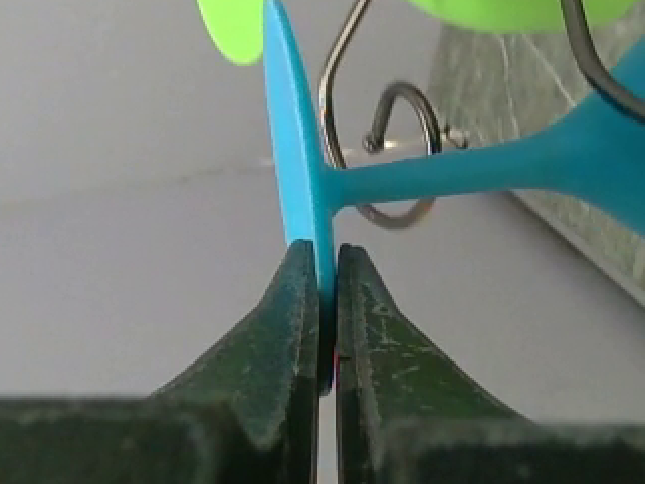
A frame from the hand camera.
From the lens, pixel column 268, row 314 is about 11 cm away.
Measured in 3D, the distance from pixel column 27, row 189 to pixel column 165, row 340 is 18 cm.
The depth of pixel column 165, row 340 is 50 cm.
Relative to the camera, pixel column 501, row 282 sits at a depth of 60 cm.
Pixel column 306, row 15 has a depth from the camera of 62 cm.
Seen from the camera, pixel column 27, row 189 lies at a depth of 58 cm.
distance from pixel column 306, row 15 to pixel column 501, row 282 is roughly 26 cm
